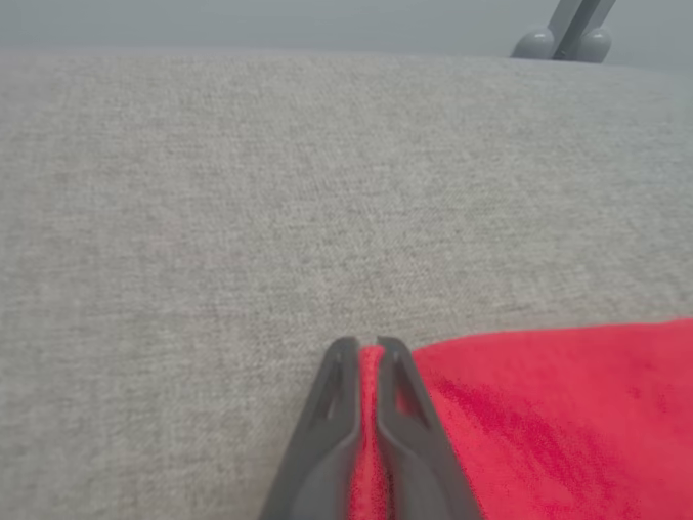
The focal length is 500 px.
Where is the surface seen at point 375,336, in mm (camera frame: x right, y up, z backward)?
(6, -16, -105)

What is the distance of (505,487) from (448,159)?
0.098m

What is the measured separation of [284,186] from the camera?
0.132 meters

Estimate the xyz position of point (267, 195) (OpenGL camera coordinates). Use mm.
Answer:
(-19, 16, -129)

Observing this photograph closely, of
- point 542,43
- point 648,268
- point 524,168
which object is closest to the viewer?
point 648,268

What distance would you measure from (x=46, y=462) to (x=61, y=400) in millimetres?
11

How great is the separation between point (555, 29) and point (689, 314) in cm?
47.3

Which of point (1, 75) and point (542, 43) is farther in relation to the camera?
point (542, 43)

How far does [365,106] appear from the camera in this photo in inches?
6.41

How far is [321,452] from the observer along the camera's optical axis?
0.073m

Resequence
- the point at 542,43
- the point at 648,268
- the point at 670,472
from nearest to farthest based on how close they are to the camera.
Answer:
the point at 670,472 < the point at 648,268 < the point at 542,43

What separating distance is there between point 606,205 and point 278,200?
9.7cm

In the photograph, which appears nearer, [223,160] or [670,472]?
[670,472]

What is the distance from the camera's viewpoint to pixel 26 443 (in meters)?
0.082

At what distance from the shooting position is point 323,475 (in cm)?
6.9

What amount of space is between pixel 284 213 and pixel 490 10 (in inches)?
17.26

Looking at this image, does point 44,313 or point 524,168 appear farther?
point 524,168

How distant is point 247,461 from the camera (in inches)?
3.36

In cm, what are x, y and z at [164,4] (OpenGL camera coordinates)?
(-13.8, 19.4, -40.8)

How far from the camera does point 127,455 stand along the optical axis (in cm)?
8.3

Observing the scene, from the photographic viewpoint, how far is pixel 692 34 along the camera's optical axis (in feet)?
1.813

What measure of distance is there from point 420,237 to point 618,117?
11.3 cm

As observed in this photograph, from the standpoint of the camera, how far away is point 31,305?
0.327 feet
